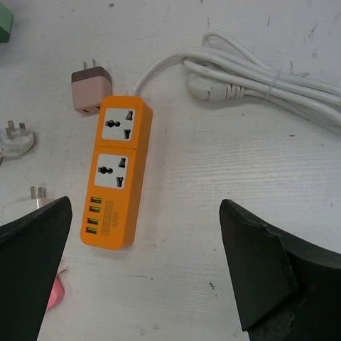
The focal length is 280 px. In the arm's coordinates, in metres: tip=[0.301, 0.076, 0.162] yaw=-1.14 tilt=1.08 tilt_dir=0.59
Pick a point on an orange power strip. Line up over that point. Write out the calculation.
Orange power strip: at (117, 178)
Where the gripper would land: (191, 213)
Gap right in the picture ≈ -0.070 m
Gap up in the picture ≈ 0.034 m
Picture right, in the arm's axes = (cos(yaw), sin(yaw)) = (cos(-1.14), sin(-1.14)) = (0.418, -0.909)
Picture up, in the arm's axes = (-sin(yaw), cos(yaw)) = (0.909, 0.418)
Move = gap right × picture right + gap up × picture up = -0.070 × (0.418, -0.909) + 0.034 × (0.909, 0.418) = (0.002, 0.078) m
New position = tip + move = (0.301, 0.076) + (0.002, 0.078) = (0.303, 0.154) m
Distance to move = √(0.002² + 0.078²) = 0.078 m
Lined up to begin with (within 0.02 m)? 0.078 ≥ 0.02, so no
